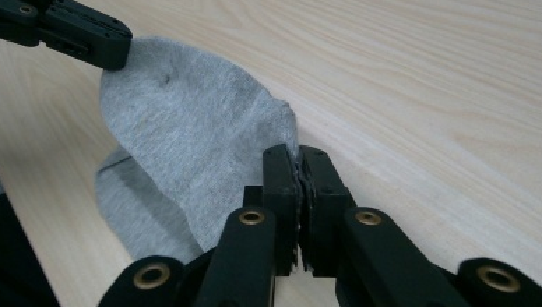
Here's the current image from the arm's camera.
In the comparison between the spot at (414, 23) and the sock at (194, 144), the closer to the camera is the sock at (194, 144).
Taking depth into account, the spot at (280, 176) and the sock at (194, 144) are 3.8 inches apart.
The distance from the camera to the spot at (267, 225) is 2.7 inches.
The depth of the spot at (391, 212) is 7.0 inches.
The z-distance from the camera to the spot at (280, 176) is 3.4 inches.
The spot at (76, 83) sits 11.1 inches from the camera.
